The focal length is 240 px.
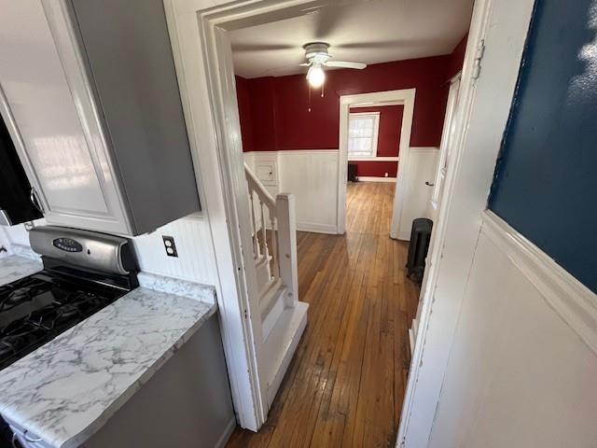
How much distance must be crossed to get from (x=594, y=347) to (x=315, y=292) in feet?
7.85

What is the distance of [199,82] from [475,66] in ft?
2.70

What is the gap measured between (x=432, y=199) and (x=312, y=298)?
6.38ft

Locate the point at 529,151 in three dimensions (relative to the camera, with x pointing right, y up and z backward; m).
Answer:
(0.50, 0.16, -0.53)

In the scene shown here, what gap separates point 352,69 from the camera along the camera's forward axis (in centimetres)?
324

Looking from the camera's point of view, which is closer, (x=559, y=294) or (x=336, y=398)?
(x=559, y=294)

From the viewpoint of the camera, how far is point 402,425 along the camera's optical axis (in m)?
1.11

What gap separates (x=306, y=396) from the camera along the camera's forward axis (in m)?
1.57

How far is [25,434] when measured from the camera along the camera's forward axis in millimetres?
669

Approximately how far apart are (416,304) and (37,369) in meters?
2.58

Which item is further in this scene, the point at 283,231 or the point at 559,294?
the point at 283,231

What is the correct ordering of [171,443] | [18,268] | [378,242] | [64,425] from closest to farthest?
[64,425] → [171,443] → [18,268] → [378,242]

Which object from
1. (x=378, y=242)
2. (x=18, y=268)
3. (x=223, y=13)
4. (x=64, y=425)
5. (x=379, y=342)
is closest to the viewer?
(x=64, y=425)

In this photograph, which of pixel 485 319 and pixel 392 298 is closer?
pixel 485 319

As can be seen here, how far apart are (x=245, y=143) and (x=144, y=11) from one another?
3.25 meters

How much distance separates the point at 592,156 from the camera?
13.5 inches

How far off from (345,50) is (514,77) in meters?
2.55

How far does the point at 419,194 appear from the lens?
3379 millimetres

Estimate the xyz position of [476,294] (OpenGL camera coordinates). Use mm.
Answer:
(522, -207, -710)

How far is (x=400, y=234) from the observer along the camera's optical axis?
3705mm

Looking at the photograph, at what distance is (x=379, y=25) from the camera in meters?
1.98

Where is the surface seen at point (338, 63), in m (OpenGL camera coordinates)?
(0.39, 1.60, -2.40)

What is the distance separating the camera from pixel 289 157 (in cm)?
394
